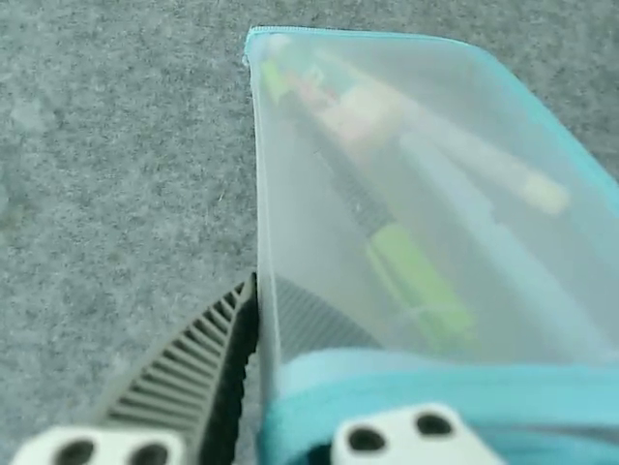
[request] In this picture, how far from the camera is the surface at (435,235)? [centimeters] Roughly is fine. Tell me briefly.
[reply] The surface at (435,235) is at a depth of 19 cm.
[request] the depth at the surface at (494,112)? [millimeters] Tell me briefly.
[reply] From the viewpoint of this photo, the surface at (494,112) is 208 mm away.
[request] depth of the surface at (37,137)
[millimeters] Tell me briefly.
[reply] The camera sees the surface at (37,137) at a depth of 207 mm.
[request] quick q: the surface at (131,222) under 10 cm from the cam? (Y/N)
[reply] N.
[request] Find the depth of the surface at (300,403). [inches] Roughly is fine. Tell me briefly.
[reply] The distance from the camera to the surface at (300,403) is 4 in.
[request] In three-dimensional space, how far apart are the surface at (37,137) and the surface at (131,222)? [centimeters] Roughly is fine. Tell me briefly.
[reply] A string stretched from the surface at (37,137) to the surface at (131,222) would measure 6 cm.
